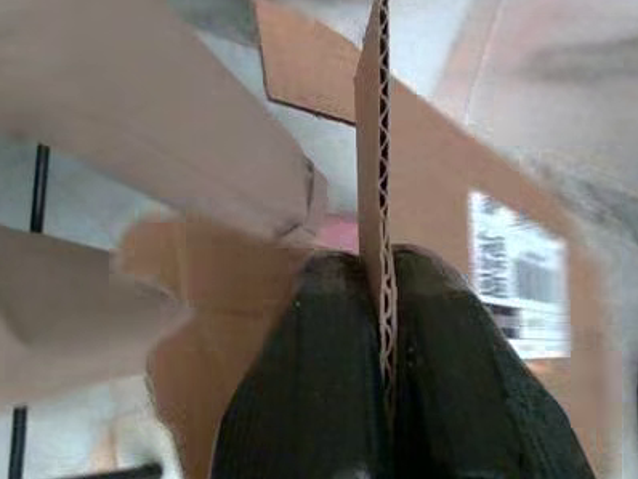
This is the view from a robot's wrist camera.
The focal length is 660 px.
1. Which is closer: the spot at pixel x=314, y=266, the spot at pixel x=531, y=316? Answer in a sentence.
Between the spot at pixel x=314, y=266 and the spot at pixel x=531, y=316, the one closer to the camera is the spot at pixel x=314, y=266.
2. How far does the camera sit from the spot at pixel x=113, y=404? Answer in a sentence.
In camera coordinates, the spot at pixel x=113, y=404 has a depth of 79.9 cm.
3. How far does the spot at pixel x=164, y=93 sit from the spot at pixel x=531, y=316? Reply in plain English.
Straight-line distance, the spot at pixel x=531, y=316 to the spot at pixel x=164, y=93: 26.8 cm.
4. Depth reading at the spot at pixel x=270, y=268? Answer in a sentence.
Judging by eye, the spot at pixel x=270, y=268 is 10.8 cm from the camera.
